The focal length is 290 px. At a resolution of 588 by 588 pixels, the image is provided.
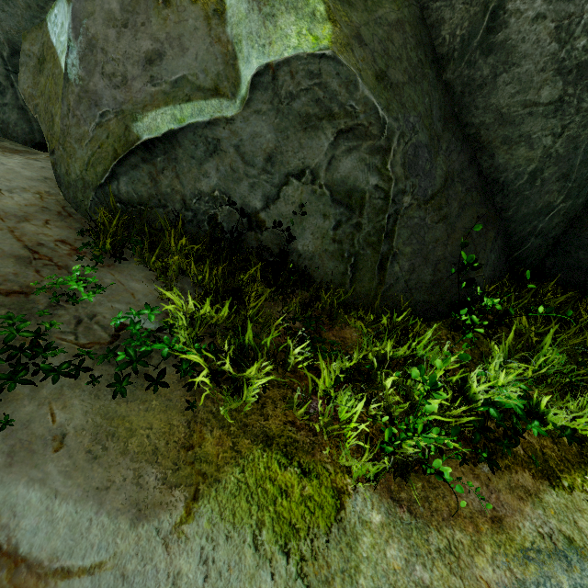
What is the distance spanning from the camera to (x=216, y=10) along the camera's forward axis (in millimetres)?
3031

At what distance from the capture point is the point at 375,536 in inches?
71.7

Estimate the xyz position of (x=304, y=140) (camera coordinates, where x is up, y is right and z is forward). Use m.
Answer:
(1.63, 0.11, 3.12)

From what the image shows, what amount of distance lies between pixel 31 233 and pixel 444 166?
14.7 feet

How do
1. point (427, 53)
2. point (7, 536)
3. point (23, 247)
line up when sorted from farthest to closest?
point (427, 53) → point (23, 247) → point (7, 536)

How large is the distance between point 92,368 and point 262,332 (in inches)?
54.1

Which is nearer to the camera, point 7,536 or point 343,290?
point 7,536

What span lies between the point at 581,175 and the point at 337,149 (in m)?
3.14

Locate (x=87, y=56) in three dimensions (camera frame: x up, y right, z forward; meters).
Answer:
(2.53, -2.20, 3.13)

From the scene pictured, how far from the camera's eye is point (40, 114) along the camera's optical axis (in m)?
3.77

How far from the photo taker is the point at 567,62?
3055 millimetres

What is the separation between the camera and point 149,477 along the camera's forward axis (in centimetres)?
178

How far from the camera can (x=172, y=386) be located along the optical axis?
7.23 feet

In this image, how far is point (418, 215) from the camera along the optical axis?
336 cm

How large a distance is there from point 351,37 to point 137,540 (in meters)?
4.17

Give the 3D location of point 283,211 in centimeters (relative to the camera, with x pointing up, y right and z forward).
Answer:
(96, -12, 343)

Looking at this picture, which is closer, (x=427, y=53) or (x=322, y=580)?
(x=322, y=580)

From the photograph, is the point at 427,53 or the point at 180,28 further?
the point at 427,53

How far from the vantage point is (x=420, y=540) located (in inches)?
72.7

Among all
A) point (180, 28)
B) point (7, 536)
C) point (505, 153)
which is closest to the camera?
point (7, 536)

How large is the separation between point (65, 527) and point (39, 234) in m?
2.62

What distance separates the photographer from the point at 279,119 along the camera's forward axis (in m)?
3.04

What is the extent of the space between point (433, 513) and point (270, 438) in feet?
3.90
